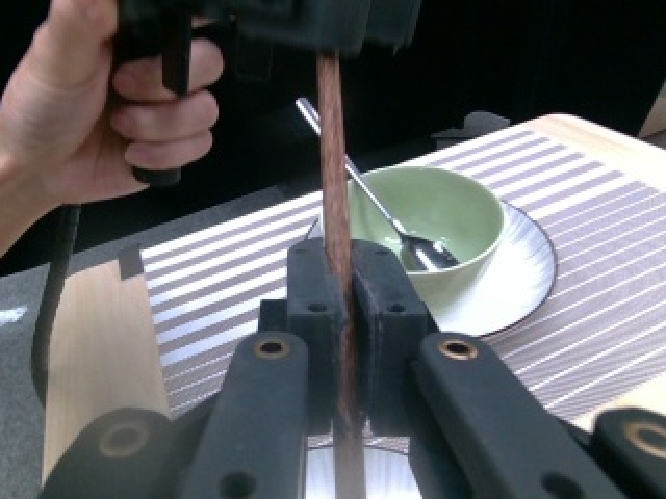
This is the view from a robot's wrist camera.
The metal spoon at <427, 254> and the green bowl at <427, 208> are 4.5 cm apart.
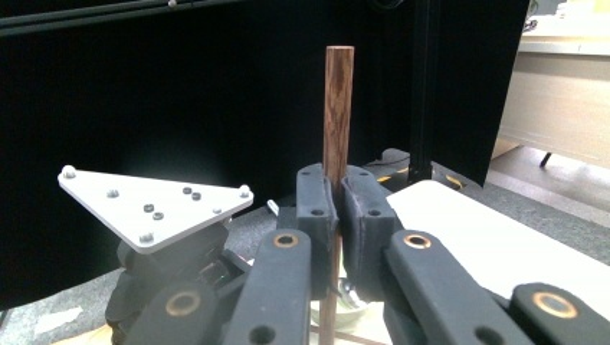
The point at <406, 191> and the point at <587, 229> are 124.4 cm apart.
